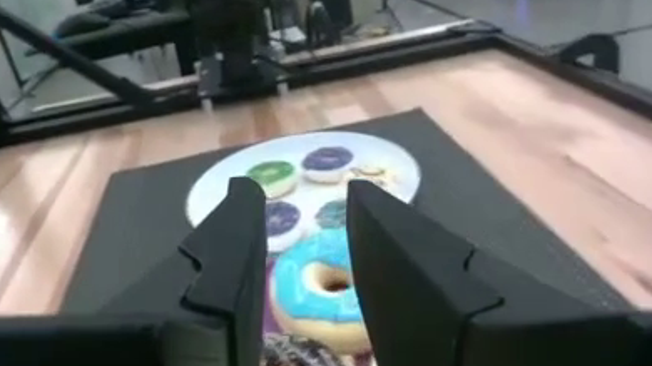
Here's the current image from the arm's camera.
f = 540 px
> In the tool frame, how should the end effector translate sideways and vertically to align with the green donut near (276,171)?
Right: 0.6 centimeters; down: 17.3 centimeters.
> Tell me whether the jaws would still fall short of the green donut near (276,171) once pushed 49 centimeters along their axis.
No.
